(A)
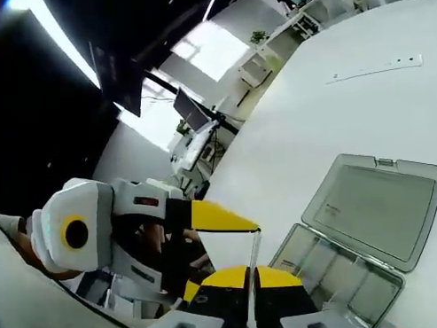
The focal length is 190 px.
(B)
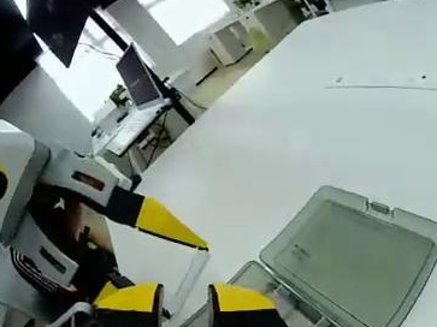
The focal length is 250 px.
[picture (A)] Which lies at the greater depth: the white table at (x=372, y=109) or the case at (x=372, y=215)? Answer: the white table
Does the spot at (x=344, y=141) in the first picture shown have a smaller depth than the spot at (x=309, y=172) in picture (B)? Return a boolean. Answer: true
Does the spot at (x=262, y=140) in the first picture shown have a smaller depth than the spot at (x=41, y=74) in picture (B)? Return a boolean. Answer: true
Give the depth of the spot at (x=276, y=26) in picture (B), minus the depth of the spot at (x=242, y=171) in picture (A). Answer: 292.6 cm
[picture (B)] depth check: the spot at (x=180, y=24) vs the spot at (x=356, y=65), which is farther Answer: the spot at (x=180, y=24)
